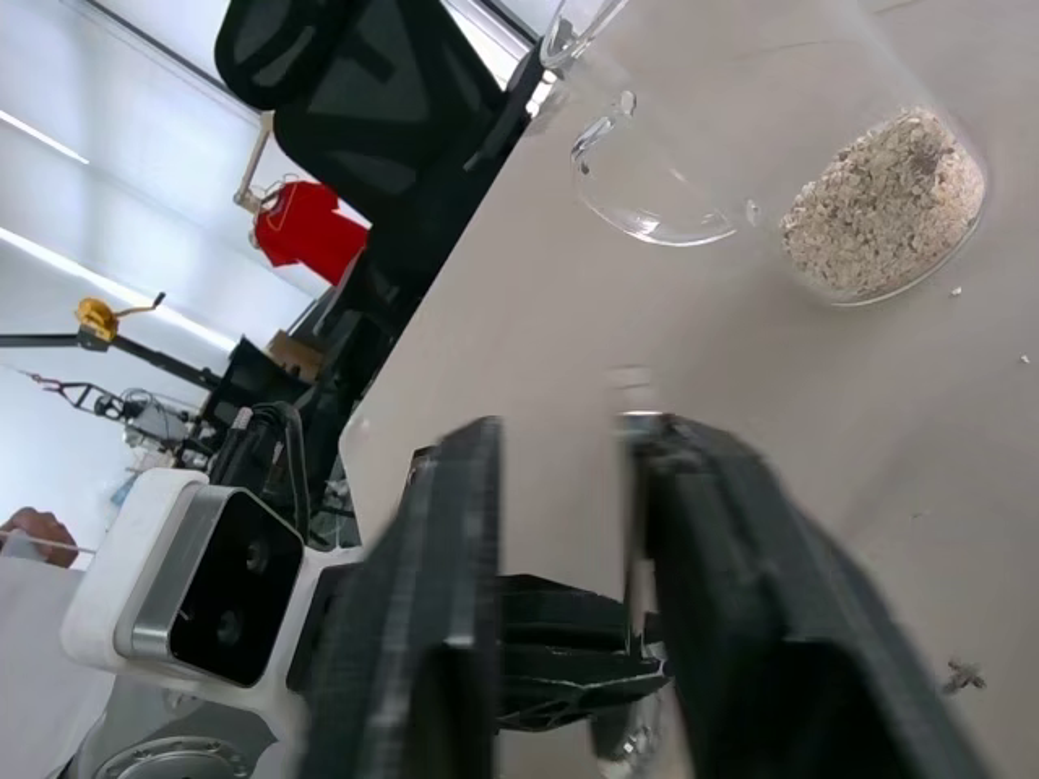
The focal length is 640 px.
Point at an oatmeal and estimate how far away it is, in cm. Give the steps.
Pixel: (885, 202)
Endpoints: (833, 156), (933, 267)
Apparent size = sqrt((933 - 833)^2 + (267 - 156)^2) = 149 px
Actual size: about 4.5 cm
Distance = focal length * actual size / apparent size = 640 * 4.5 / 149 = 19.3 cm
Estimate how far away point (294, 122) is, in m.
1.08
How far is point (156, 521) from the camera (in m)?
0.15
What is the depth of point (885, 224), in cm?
17.9
